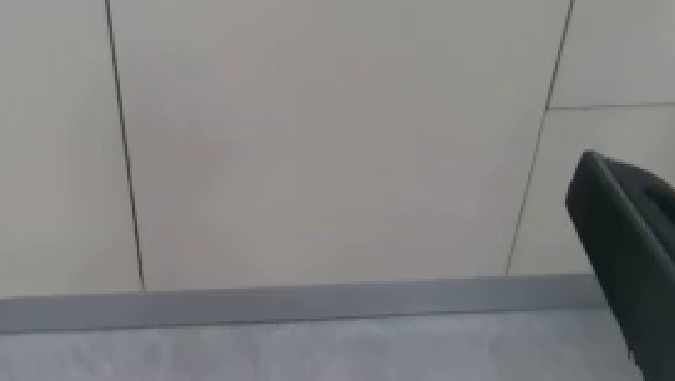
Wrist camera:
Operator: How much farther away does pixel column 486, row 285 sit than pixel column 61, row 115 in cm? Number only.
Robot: 30.7
